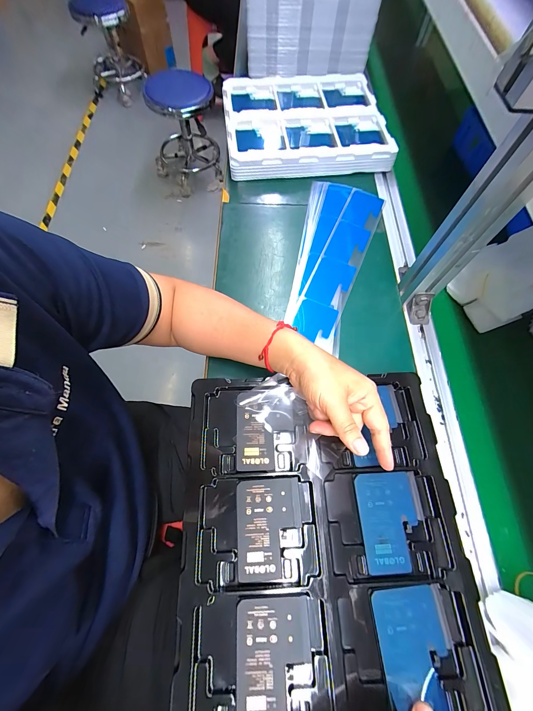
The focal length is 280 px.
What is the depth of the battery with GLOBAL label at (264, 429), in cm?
31.9
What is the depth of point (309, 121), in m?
0.565
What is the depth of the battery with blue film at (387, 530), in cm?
28.8
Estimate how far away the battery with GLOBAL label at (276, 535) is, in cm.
28.3
